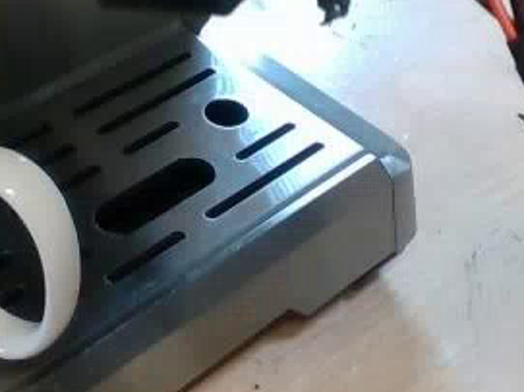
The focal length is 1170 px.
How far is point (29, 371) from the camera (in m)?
0.376
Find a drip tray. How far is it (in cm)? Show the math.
Pixel: (232, 196)
Edges: (21, 112), (196, 377)
Size in pixels = sqrt((196 - 21)**2 + (377 - 112)**2) = 318 px
Physical size ~ 12.8 cm
Depth = focal length * physical size / size in pixels = 1170 * 12.8 / 318 = 47.1 cm
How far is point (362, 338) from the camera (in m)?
0.472
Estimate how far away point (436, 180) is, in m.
0.553
